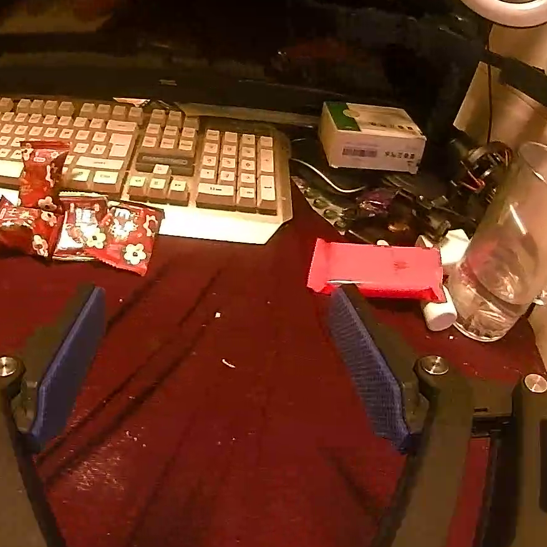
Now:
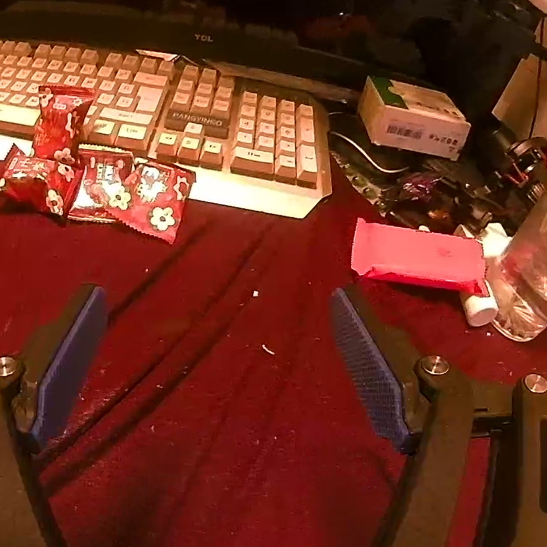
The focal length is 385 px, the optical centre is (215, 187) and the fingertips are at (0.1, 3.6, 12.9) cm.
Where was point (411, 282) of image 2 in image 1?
[370, 294]
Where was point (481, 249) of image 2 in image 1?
[439, 257]
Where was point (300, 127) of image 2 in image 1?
[260, 159]
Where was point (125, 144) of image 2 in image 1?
[100, 189]
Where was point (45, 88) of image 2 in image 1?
[26, 143]
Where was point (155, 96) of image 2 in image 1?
[126, 141]
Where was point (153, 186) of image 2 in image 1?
[125, 225]
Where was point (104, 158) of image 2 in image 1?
[82, 203]
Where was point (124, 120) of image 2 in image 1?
[98, 166]
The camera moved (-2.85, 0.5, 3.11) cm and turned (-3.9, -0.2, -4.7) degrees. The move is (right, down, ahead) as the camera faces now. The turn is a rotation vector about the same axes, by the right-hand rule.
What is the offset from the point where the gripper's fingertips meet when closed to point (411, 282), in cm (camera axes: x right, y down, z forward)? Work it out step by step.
Match in image 1: (370, 294)
Lens distortion: too large to triangulate
Estimated depth ~ 24.5 cm
Right of the camera ~ 14.1 cm
Down from the camera ~ 6.8 cm
From the fingertips = (right, down, depth) - fingertips = (14.1, 6.8, 24.5) - (0.1, 3.6, 12.9) = (14.0, 3.2, 11.6) cm
Between the fingers? no
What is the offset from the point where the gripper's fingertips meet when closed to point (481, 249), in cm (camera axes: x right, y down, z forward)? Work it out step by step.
Match in image 1: (439, 257)
Lens distortion: too large to triangulate
Estimated depth ~ 25.0 cm
Right of the camera ~ 21.2 cm
Down from the camera ~ 5.0 cm
From the fingertips = (right, down, depth) - fingertips = (21.2, 5.0, 25.0) - (0.1, 3.6, 12.9) = (21.1, 1.4, 12.1) cm
Between the fingers? no
